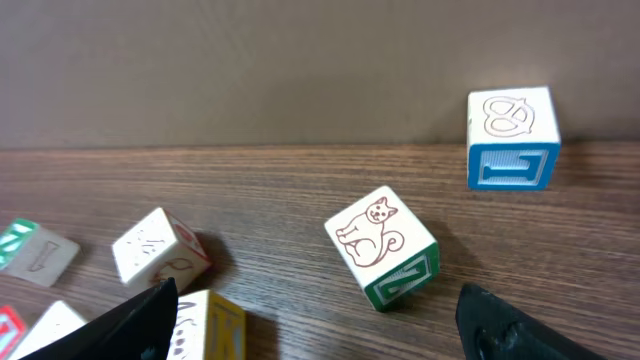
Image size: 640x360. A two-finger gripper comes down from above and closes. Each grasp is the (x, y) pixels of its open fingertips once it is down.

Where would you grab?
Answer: [[331, 291], [440, 223]]

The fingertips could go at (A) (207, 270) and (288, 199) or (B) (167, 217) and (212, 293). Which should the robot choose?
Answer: B

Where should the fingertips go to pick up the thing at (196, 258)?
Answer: [[132, 295], [215, 228]]

